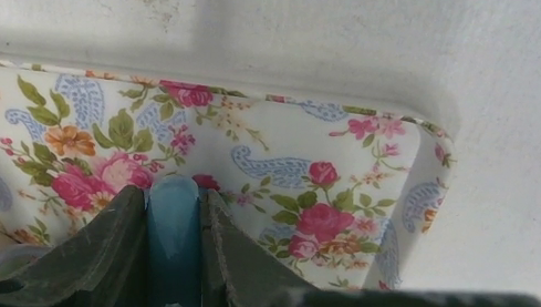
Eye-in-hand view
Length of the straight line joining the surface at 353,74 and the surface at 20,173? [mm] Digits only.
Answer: 171
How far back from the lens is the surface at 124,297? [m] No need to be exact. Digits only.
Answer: 0.08
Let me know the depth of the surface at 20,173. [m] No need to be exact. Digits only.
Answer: 0.23
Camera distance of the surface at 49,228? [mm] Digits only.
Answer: 261
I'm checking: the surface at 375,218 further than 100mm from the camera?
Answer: Yes
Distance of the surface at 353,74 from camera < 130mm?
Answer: No
